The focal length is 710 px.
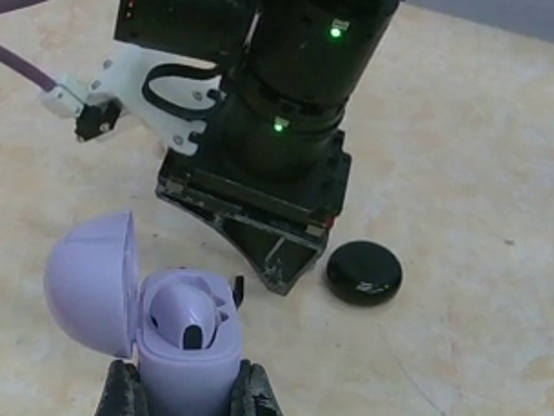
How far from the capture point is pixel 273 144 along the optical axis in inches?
14.27

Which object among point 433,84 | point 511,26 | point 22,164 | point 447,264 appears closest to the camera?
point 447,264

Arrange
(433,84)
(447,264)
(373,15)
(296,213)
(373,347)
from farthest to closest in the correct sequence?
(433,84) > (447,264) > (373,347) > (296,213) > (373,15)

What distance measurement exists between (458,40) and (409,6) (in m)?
0.072

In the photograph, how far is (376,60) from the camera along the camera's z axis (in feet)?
2.224

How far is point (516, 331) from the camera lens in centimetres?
46.3

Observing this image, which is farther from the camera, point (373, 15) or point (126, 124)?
point (126, 124)

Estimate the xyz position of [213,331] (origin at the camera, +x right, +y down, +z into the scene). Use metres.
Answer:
(-0.012, 0.024, 0.134)

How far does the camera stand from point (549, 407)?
0.424 meters

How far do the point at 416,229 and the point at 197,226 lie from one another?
0.157 m

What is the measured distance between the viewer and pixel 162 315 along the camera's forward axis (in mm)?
132

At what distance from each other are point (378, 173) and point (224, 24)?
0.276 m

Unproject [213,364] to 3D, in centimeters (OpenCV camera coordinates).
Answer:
(-1.2, 2.9, 12.8)

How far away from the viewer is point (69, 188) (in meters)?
0.523

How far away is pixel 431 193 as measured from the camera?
0.552 m

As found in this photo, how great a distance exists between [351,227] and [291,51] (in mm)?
214

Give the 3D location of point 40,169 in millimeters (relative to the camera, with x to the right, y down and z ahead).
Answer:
(-182, -30, 536)

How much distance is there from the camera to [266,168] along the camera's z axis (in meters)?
0.375

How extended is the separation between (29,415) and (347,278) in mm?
213

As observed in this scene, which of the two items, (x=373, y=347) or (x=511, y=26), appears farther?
(x=511, y=26)

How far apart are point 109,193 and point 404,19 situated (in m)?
0.367

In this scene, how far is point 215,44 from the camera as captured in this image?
319 mm

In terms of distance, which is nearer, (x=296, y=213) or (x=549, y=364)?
(x=296, y=213)
